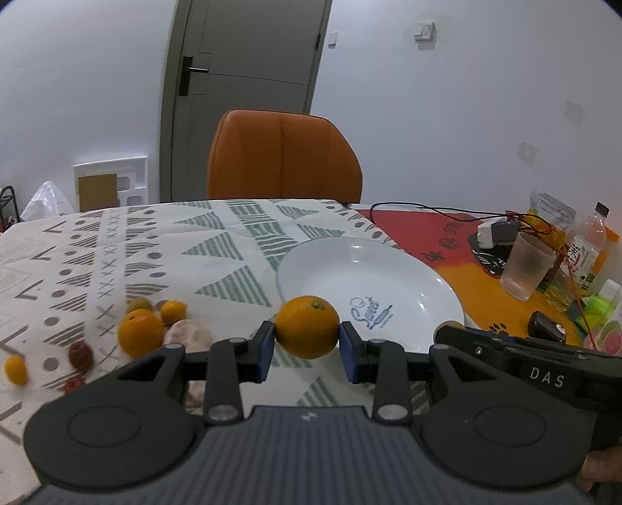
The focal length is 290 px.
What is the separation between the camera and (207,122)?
4.732 feet

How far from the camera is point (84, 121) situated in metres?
1.085

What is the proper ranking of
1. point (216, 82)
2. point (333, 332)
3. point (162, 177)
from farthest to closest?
point (162, 177), point (216, 82), point (333, 332)

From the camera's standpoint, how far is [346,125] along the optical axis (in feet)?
4.531

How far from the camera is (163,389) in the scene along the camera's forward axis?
0.064 metres

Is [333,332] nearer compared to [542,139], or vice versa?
[333,332]

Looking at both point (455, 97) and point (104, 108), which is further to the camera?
point (104, 108)

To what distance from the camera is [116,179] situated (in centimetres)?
131.6

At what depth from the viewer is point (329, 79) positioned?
1446 mm

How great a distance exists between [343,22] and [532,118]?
1244mm

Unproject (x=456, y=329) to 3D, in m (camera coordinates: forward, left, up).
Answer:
(0.177, -0.103, -0.049)

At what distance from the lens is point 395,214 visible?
637 millimetres

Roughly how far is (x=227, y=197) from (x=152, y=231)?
31.4 cm

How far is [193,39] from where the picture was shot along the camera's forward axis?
1.132 m

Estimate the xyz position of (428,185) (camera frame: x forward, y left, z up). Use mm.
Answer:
(990, -447, 274)

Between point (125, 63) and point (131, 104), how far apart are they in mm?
249

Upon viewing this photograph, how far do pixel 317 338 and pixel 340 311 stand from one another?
0.563 feet

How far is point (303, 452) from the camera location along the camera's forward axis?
47mm

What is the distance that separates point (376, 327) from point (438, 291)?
98mm

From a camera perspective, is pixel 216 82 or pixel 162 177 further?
pixel 162 177

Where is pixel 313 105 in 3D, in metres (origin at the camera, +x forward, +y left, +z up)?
(1.631, -0.033, 0.961)

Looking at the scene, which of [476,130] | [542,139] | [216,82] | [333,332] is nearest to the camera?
[333,332]

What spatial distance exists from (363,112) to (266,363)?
1395 millimetres
